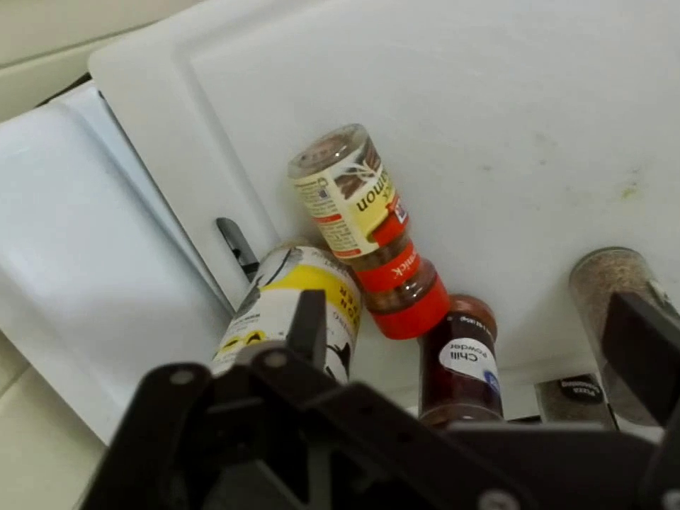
<question>What's the distance from my viewpoint to the spot at (39, 390), in centimeters?</question>
<answer>32.5 cm.</answer>
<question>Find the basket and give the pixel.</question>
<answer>No basket visible.</answer>
<question>Please determine whether the spot at (572, 324) is closer to the camera than the spot at (571, 123).</question>
<answer>No.</answer>
